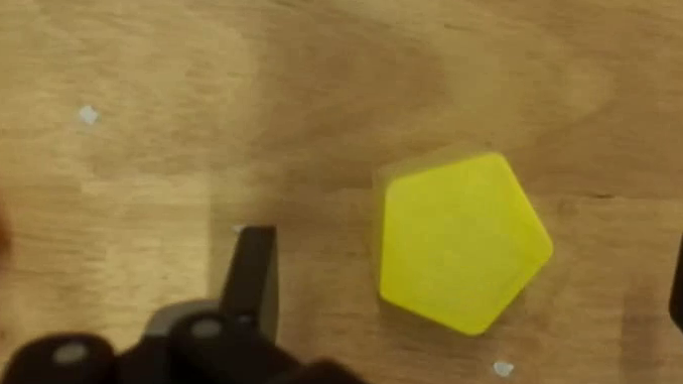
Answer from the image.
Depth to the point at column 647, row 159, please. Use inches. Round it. approximately 7 in
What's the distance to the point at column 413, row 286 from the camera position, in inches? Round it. approximately 6 in
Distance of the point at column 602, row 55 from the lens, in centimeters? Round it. approximately 19 cm
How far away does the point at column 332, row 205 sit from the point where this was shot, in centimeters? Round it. approximately 19 cm
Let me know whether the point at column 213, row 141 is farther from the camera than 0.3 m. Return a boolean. false
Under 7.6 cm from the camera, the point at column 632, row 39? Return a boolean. false
